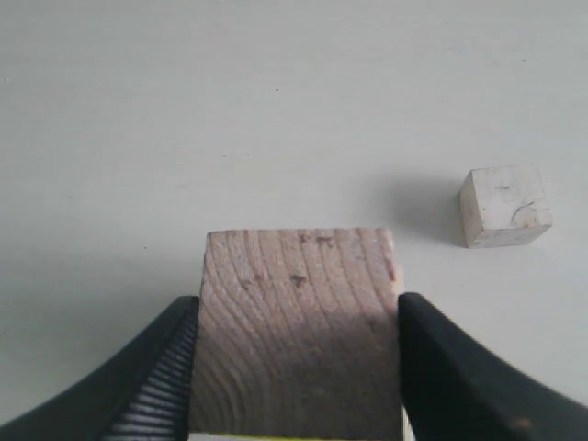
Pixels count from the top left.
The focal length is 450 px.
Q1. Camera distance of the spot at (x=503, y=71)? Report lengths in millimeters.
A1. 350

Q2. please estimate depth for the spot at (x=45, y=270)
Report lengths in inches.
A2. 13

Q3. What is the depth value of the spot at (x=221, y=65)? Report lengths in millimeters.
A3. 384

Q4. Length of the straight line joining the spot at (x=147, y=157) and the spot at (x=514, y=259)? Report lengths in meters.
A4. 0.28

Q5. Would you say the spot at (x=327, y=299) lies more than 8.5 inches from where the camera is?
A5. No

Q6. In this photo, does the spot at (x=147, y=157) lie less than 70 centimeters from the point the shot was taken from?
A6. Yes

